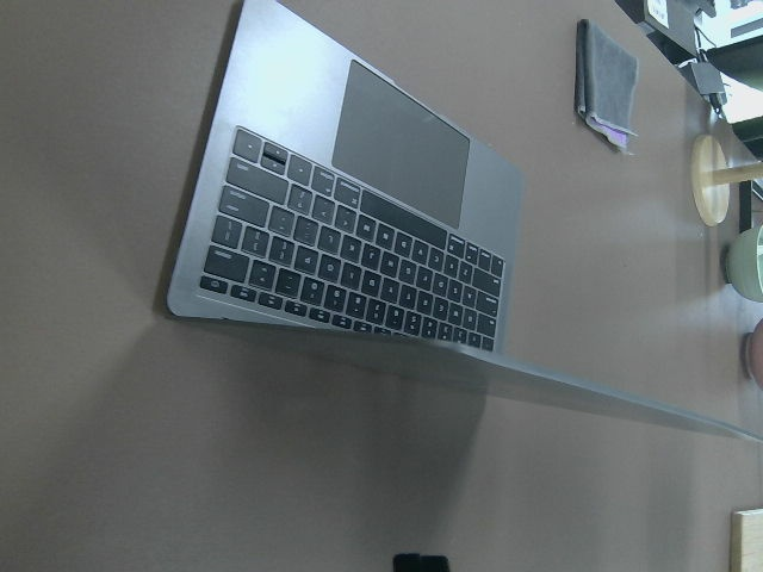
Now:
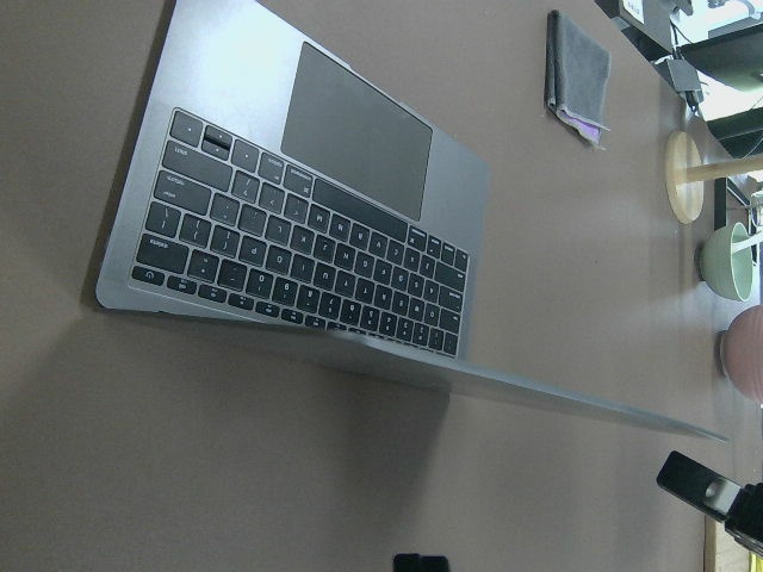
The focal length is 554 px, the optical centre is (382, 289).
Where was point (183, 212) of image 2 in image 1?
[244, 225]
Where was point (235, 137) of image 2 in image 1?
[290, 153]
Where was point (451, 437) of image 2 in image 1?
[487, 438]
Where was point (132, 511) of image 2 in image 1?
[200, 506]
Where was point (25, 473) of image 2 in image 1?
[106, 470]
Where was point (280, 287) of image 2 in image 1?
[331, 294]
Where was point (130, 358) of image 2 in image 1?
[197, 362]
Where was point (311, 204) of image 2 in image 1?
[359, 214]
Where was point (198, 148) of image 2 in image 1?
[257, 163]
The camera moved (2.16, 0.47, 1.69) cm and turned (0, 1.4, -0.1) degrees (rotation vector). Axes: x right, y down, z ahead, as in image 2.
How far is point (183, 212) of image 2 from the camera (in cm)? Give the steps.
Match in image 1: (244, 225)
Lens distortion: small
With the camera's turn undone = (244, 225) rotated by (0, -1.4, 0.1) degrees = (230, 224)
Parallax in x = 230 - 183 = 47 px
Pixels from centre = 230 - 382 = -152 px
Depth = (focal length × move right - pixels from centre × move ahead) / parallax = (554 × 2.16 - (-152) × 1.69) / 47 = (1196.64 - (-256.88)) / 47 = 1453.52 / 47 = 30.9 cm
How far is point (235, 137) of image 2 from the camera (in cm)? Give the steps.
Match in image 1: (290, 153)
Lens distortion: small
With the camera's turn undone = (290, 153) rotated by (0, -1.4, 0.1) degrees = (276, 152)
Parallax in x = 276 - 235 = 41 px
Pixels from centre = 276 - 382 = -106 px
Depth = (focal length × move right - pixels from centre × move ahead) / parallax = (554 × 2.16 - (-106) × 1.69) / 41 = (1196.64 - (-179.14)) / 41 = 1375.78 / 41 = 33.6 cm
